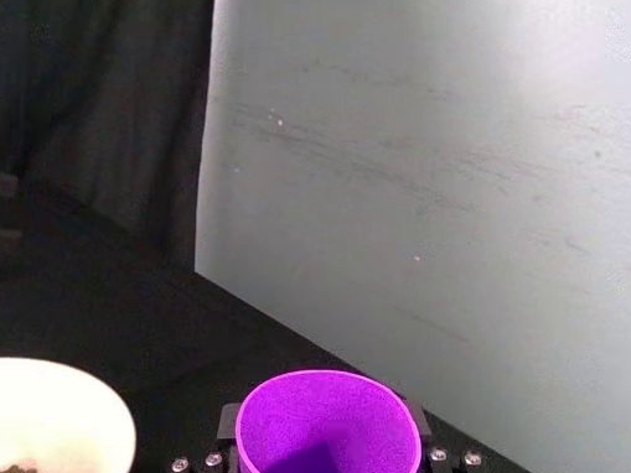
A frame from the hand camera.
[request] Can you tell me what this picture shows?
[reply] A purple cup sits between the gripper's jaws above a black surface, with a white rounded object at the lower left, a scuffed grey panel on the right and dark fabric behind.
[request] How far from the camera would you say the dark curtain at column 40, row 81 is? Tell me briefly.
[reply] Somewhere near 79.1 centimetres.
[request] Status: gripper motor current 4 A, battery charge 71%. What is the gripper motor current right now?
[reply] It's 4 A.
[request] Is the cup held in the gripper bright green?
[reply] No, the cup in the gripper is purple.
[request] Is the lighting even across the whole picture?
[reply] No, the grey panel is brightly lit towards the upper right while the left side is very dark.
